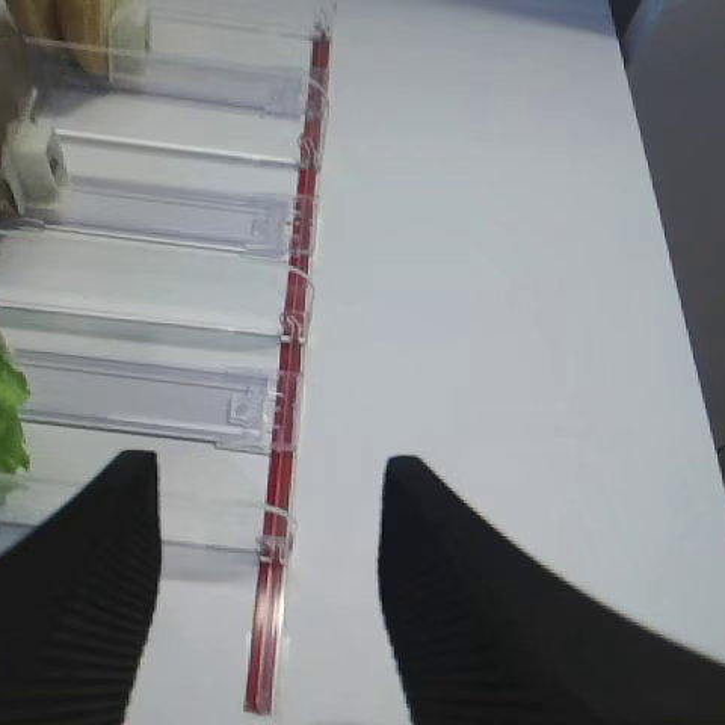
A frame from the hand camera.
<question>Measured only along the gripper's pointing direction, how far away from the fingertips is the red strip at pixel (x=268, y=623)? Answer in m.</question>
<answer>Around 0.128 m forward.</answer>
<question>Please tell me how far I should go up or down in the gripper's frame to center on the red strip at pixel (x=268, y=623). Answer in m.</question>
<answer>You'd move 0.145 m down.</answer>
